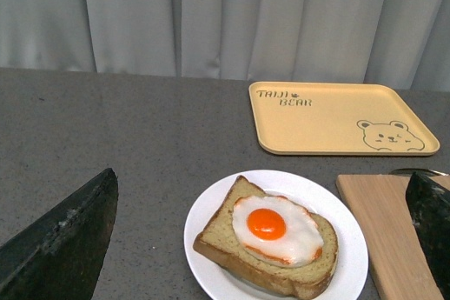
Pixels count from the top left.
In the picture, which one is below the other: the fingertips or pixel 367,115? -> the fingertips
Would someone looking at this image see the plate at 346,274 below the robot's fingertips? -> yes
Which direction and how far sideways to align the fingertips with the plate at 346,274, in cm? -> 11.2 centimetres to the right
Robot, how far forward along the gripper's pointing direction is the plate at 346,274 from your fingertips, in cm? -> 14.8 centimetres
